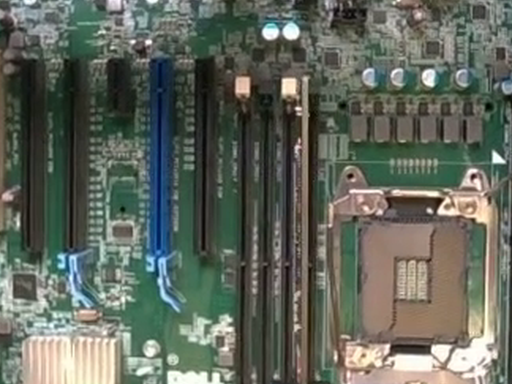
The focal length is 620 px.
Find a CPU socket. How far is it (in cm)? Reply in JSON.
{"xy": [413, 275], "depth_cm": 28.8}
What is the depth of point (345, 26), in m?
0.290
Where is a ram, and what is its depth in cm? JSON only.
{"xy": [301, 236], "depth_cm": 28.3}
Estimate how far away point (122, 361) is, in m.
0.298
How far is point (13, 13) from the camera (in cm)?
29.8
